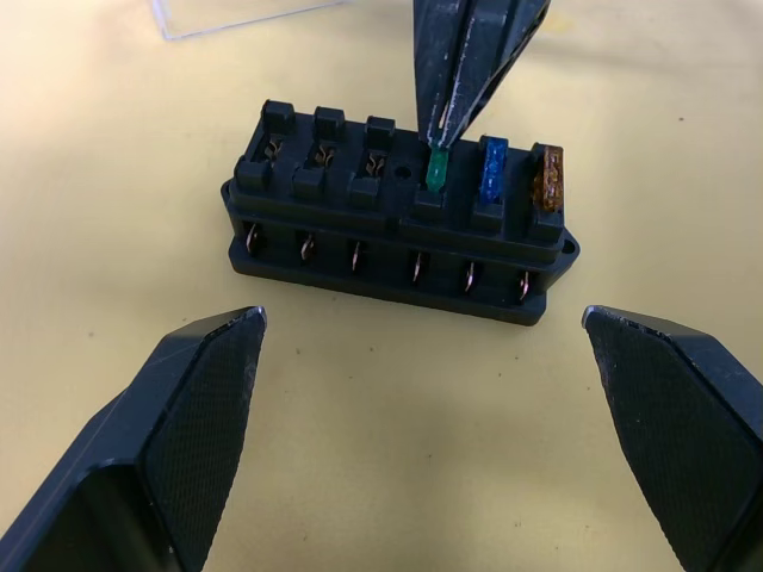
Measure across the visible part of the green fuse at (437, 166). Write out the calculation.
True size ~ 1.1 cm
Edges: (433, 192), (441, 150)
Apparent size = sqrt((441 - 433)**2 + (192 - 150)**2) = 43 px
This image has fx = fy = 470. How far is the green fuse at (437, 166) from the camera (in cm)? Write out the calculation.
Distance from the camera = focal length * true size / apparent size = 470 * 1.1 / 43 = 12.0 cm
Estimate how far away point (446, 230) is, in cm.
12.2
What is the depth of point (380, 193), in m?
0.13
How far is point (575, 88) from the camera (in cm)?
19.0
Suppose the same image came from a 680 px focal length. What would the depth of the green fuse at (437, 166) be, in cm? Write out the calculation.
Distance from the camera = focal length * true size / apparent size = 680 * 1.1 / 43 = 17.4 cm
